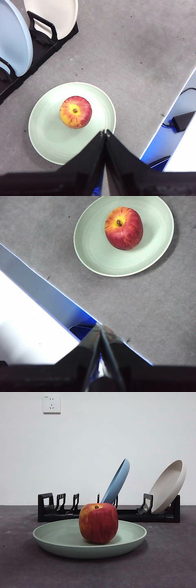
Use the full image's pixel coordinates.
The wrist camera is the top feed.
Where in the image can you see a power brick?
(181,120)

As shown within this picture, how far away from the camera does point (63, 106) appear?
1.343ft

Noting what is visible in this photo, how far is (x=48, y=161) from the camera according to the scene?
1.396ft

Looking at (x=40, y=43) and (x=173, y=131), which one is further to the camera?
(x=173, y=131)

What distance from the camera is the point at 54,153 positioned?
16.64 inches

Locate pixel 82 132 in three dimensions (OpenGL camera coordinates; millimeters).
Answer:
(-35, -80, -442)

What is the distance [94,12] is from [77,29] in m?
0.101

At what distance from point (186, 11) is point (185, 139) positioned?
17.13 inches

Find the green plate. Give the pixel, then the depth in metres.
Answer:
(49, 134), 0.447 metres

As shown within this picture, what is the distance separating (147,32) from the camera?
1.891 ft

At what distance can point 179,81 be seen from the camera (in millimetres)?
489

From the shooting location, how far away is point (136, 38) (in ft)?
1.865

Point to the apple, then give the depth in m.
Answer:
[76,111], 0.399 m

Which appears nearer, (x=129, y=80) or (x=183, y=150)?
(x=183, y=150)

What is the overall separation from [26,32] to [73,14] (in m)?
0.153

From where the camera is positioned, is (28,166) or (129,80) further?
(129,80)

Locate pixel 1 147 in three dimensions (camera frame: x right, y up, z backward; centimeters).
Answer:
(-22.5, -11.4, -44.8)

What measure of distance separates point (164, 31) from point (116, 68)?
0.202m

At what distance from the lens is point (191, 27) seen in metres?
0.573

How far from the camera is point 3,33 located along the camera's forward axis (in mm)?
493
